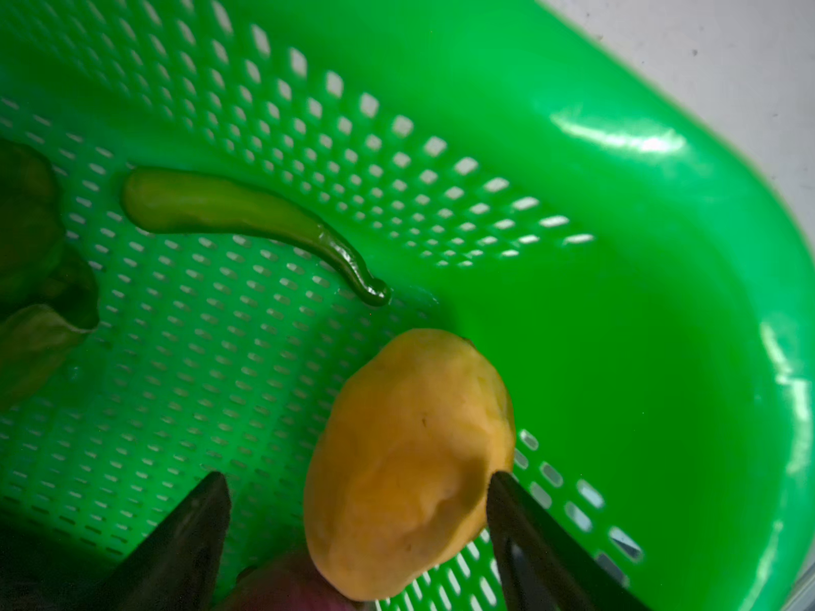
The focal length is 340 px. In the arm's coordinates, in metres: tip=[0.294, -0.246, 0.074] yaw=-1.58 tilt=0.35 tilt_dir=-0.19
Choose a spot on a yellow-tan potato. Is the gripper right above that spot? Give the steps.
Yellow-tan potato: pixel (406, 465)
Spot straight below the gripper: (353, 483)
Error right in the picture ≈ 0.015 m
Error up in the picture ≈ 0.006 m
Picture right, in the arm's axes = (cos(yaw), sin(yaw)) = (cos(-1.58), sin(-1.58)) = (-0.009, -1.000)
Picture up, in the arm's axes = (-sin(yaw), cos(yaw)) = (1.000, -0.009)
Move = error right × picture right + error up × picture up = 0.015 × (-0.009, -1.000) + 0.006 × (1.000, -0.009) = (0.006, -0.015) m
New position = tip + move = (0.294, -0.246) + (0.006, -0.015) = (0.300, -0.261) m
Distance to move = √(0.006² + (-0.015)²) = 0.016 m
Lined up (within 0.02 m)? 0.016 < 0.02, so yes
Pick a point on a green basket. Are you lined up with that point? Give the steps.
Green basket: pixel (659, 265)
Spot straight below the gripper: (353, 483)
Error right in the picture ≈ 0.054 m
Error up in the picture ≈ 0.061 m
Picture right, in the arm's axes = (cos(yaw), sin(yaw)) = (cos(-1.58), sin(-1.58)) = (-0.009, -1.000)
Picture up, in the arm's axes = (-sin(yaw), cos(yaw)) = (1.000, -0.009)
Move = error right × picture right + error up × picture up = 0.054 × (-0.009, -1.000) + 0.061 × (1.000, -0.009) = (0.061, -0.055) m
New position = tip + move = (0.294, -0.246) + (0.061, -0.055) = (0.355, -0.301) m
Distance to move = √(0.061² + (-0.055)²) = 0.082 m
Lined up (within 0.02 m)? 0.082 ≥ 0.02, so no
